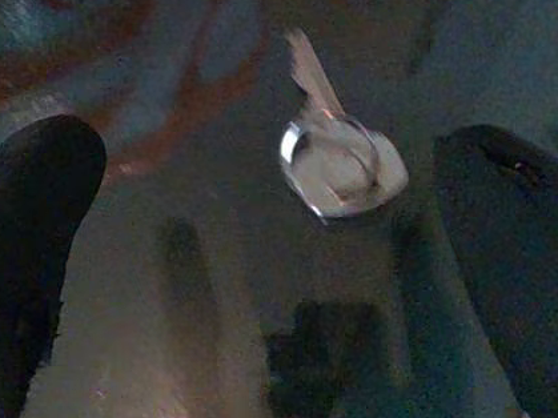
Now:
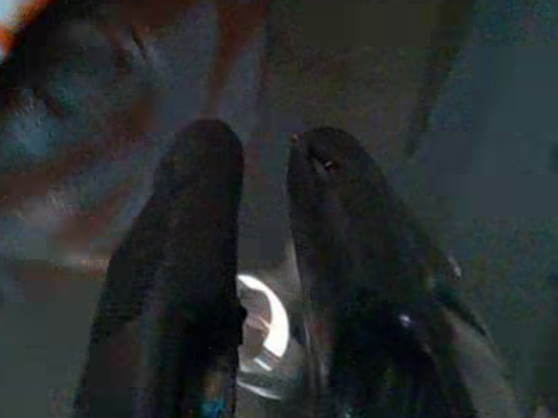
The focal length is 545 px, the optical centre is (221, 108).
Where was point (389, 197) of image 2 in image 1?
on the gripper
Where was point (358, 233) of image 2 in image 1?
on the gripper
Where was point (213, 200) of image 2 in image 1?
on the gripper
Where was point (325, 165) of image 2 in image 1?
on the gripper
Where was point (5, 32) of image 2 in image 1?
moved
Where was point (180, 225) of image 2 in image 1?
on the gripper
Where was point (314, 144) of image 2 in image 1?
on the gripper
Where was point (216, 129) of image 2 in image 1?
on the gripper
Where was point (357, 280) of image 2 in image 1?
on the gripper
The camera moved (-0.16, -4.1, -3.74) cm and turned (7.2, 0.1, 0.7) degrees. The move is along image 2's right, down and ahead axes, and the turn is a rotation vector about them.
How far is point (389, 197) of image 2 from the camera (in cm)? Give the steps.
Match in image 1: it moves with the camera, so can't triangulate
Depth ≈ 7.5 cm
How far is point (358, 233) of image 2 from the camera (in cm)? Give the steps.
Match in image 1: it moves with the camera, so can't triangulate
Depth ≈ 6.8 cm
